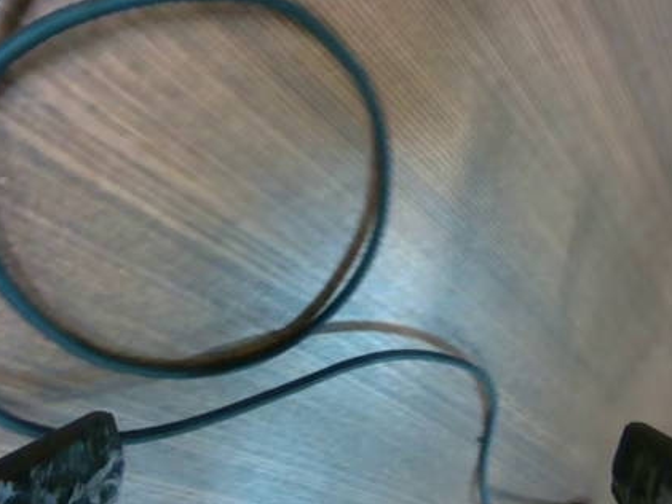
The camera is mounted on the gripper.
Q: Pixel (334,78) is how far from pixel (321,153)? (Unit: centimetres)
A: The distance is about 2.3 centimetres.
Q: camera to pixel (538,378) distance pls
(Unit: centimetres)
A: 27.0 centimetres, roughly.
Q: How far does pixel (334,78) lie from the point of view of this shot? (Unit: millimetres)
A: Looks like 158 millimetres.
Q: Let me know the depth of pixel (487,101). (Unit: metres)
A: The camera is 0.187 metres from pixel (487,101).
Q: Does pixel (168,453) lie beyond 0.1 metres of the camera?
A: Yes
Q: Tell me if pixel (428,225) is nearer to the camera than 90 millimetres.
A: No
